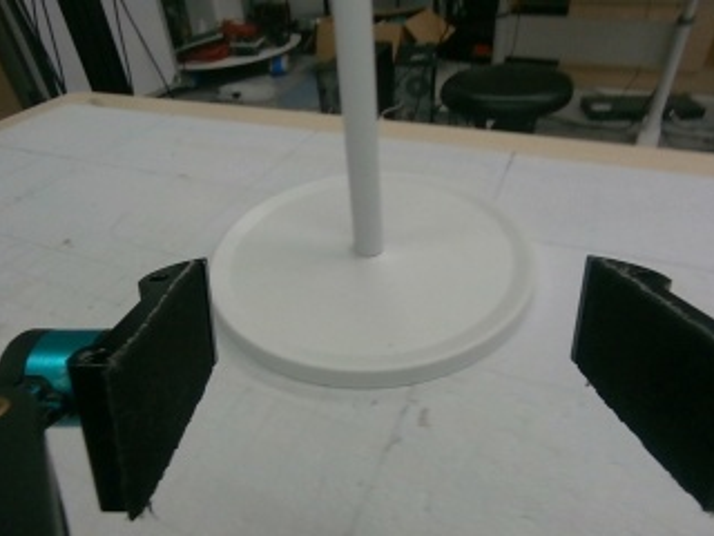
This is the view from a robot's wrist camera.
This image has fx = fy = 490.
which one is more distant the spot at pixel [712, 487] or the spot at pixel [351, 139]
Use a full sentence.
Of the spot at pixel [712, 487] and the spot at pixel [351, 139], the more distant from the viewpoint is the spot at pixel [351, 139].
Estimate the camera's range to the spot at pixel [230, 141]. Use a full sentence.
The distance between the camera and the spot at pixel [230, 141] comes out to 502 millimetres.
What is the distance between the spot at pixel [210, 405] and the spot at pixel [230, 141], measured point to point? Use a full sentence.
The actual distance between the spot at pixel [210, 405] and the spot at pixel [230, 141] is close to 334 millimetres.
